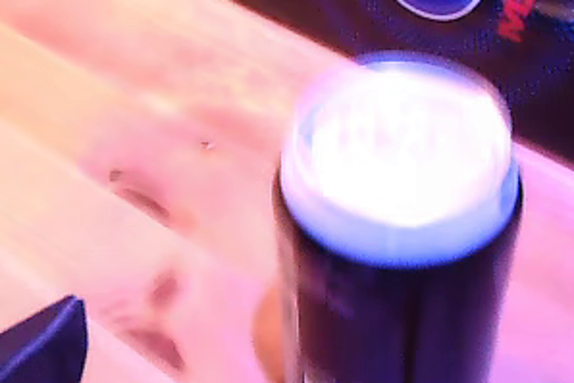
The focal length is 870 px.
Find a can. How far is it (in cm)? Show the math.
Location: (397, 201)
Edge pixels: (282, 264), (509, 264)
Size in pixels = 509 − 282 = 227 px
Physical size ≈ 5.7 cm
Distance = focal length × physical size ÷ size in pixels = 870 × 5.7 ÷ 227 = 21.8 cm
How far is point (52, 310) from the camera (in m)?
0.122
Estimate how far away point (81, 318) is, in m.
0.130
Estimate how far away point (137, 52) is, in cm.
43.0
